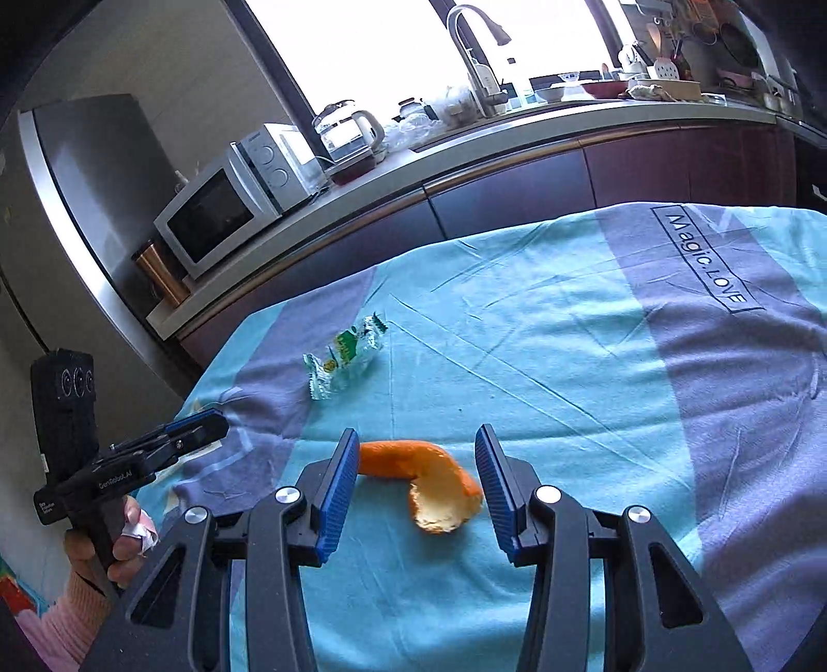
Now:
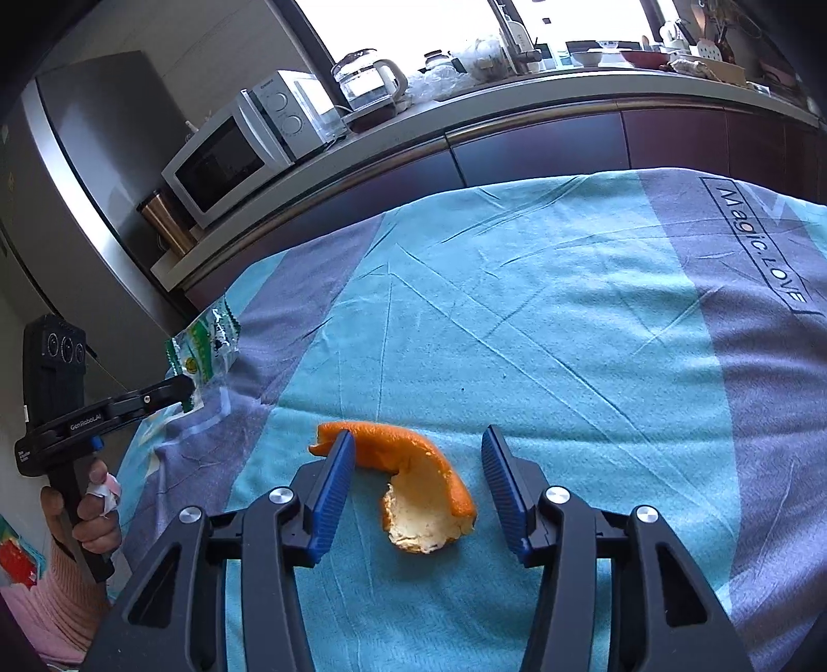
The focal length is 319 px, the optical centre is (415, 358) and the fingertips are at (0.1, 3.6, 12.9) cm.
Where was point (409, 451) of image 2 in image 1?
[426, 457]
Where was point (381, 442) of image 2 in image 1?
[401, 452]
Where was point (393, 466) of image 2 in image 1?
[412, 472]
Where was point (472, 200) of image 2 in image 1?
[453, 252]
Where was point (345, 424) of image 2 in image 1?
[369, 444]
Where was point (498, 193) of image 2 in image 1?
[475, 244]
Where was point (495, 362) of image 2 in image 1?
[484, 387]
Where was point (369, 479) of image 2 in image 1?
[394, 486]
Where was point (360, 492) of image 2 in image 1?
[386, 497]
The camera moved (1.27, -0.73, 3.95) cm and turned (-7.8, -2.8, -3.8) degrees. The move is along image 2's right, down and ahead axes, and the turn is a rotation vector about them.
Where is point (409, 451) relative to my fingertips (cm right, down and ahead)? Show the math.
Match in image 1: (426, 457)
Lens distortion: small
With the camera's turn undone = (426, 457) rotated by (7.8, 2.8, 3.8) degrees = (436, 412)
Disparity in y = 412 - 451 = -39 px
Pixels from centre = 412 - 358 = 54 px
Depth = (focal length * move down - pixels from centre * move ahead) / disparity = (319 * (-0.73) - 54 * 3.95) / (-39) = (-232.87 - 213.3) / (-39) = -446.17 / (-39) = 11.4 cm
Right of the camera: about -0.2 cm
Down from the camera: about 3.5 cm
Offset = (right, down, depth) - fingertips = (-0.2, 3.5, 11.4) - (0.1, 3.6, 12.9) = (-0.3, -0.1, -1.5) cm
Between the fingers? yes
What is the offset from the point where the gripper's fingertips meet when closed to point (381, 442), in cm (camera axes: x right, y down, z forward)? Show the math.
Match in image 1: (401, 452)
Lens distortion: small
With the camera's turn undone = (401, 452) rotated by (7.8, 2.8, 3.8) degrees = (412, 406)
Disparity in y = 406 - 442 = -36 px
Pixels from centre = 406 - 358 = 48 px
Depth = (focal length * move down - pixels from centre * move ahead) / disparity = (319 * (-0.73) - 48 * 3.95) / (-36) = (-232.87 - 189.6) / (-36) = -422.47 / (-36) = 11.7 cm
Right of the camera = (x - centre x) * depth / focal length = (381 - 415) * 11.7 / 319 = -1.2 cm
Down from the camera = (y - centre y) * depth / focal length = (442 - 358) * 11.7 / 319 = 3.1 cm
Offset = (right, down, depth) - fingertips = (-1.2, 3.1, 11.7) - (0.1, 3.6, 12.9) = (-1.3, -0.5, -1.2) cm
Between the fingers? yes
